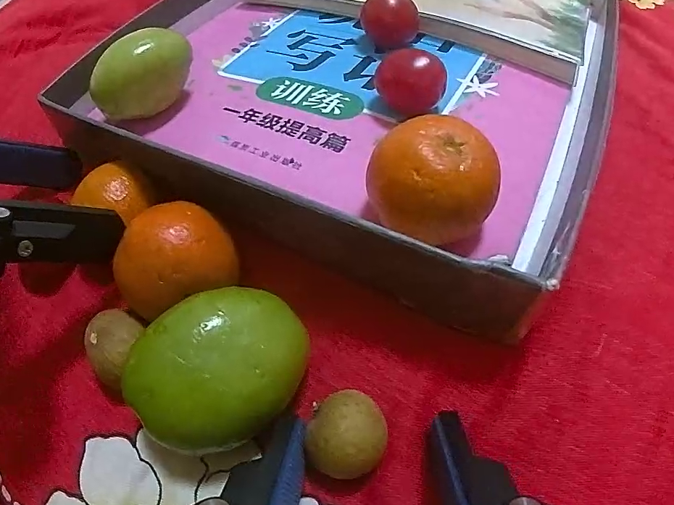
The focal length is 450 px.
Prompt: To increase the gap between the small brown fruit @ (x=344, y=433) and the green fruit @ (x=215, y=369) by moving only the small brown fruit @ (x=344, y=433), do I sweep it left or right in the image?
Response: right

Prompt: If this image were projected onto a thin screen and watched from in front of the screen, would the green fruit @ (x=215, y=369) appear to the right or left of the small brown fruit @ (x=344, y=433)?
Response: left

